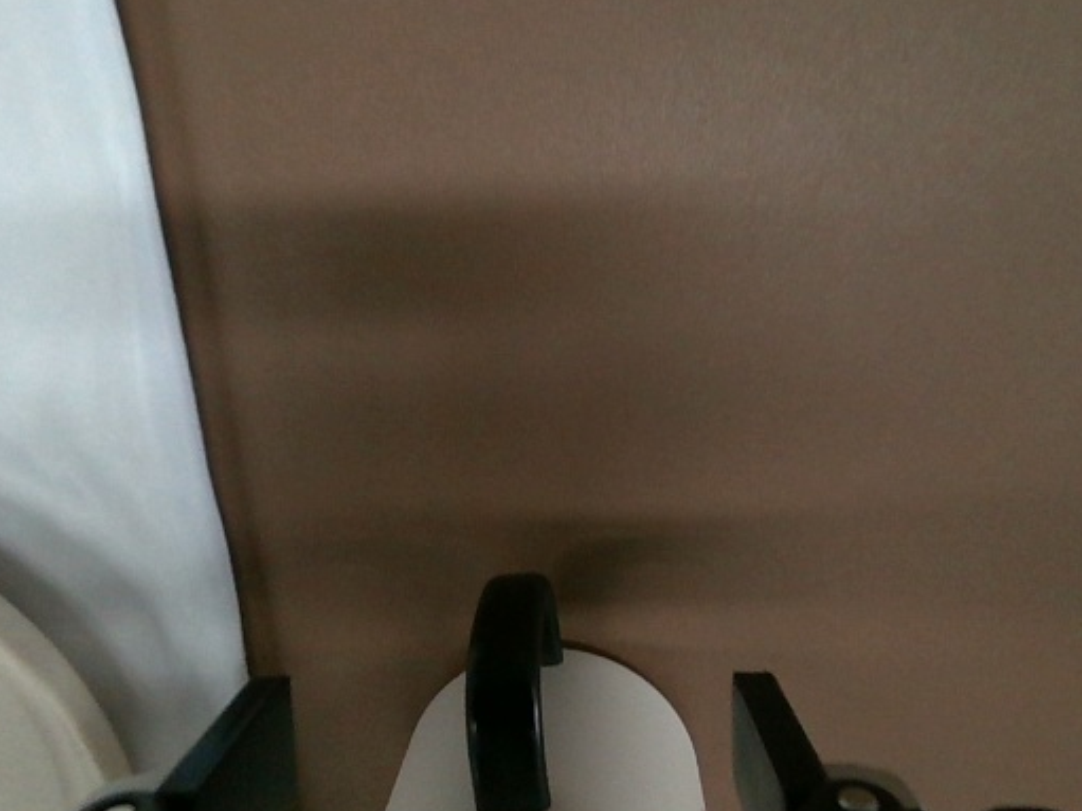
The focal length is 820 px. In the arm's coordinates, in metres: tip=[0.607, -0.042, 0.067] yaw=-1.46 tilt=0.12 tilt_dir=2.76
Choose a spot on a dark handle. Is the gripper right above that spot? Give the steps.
Dark handle: pixel (511, 691)
Going straight down, the gripper lands at: (517, 666)
Offset right in the picture ≈ 0.000 m
Offset up in the picture ≈ -0.003 m
Picture right, in the arm's axes = (cos(yaw), sin(yaw)) = (cos(-1.46), sin(-1.46)) = (0.111, -0.994)
Picture up, in the arm's axes = (-sin(yaw), cos(yaw)) = (0.994, 0.111)
Move = offset right × picture right + offset up × picture up = 0.000 × (0.111, -0.994) + (-0.003) × (0.994, 0.111) = (-0.003, 0.000) m
Target = tip + move = (0.607, -0.042) + (-0.003, 0.000) = (0.604, -0.042) m
Length of the move = √((-0.003)² + 0.000²) = 0.003 m
Lined up (within 0.02 m)? 0.003 < 0.02, so yes
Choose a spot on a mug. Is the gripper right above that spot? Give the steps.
Mug: pixel (593, 773)
Going straight down, the gripper lands at: (517, 666)
Offset right in the picture ≈ 0.016 m
Offset up in the picture ≈ -0.034 m
Picture right, in the arm's axes = (cos(yaw), sin(yaw)) = (cos(-1.46), sin(-1.46)) = (0.111, -0.994)
Picture up, in the arm's axes = (-sin(yaw), cos(yaw)) = (0.994, 0.111)
Move = offset right × picture right + offset up × picture up = 0.016 × (0.111, -0.994) + (-0.034) × (0.994, 0.111) = (-0.032, -0.020) m
Target = tip + move = (0.607, -0.042) + (-0.032, -0.020) = (0.575, -0.062) m
Length of the move = √((-0.032)² + (-0.020)²) = 0.038 m
Lined up (within 0.02 m)? 0.038 ≥ 0.02, so no
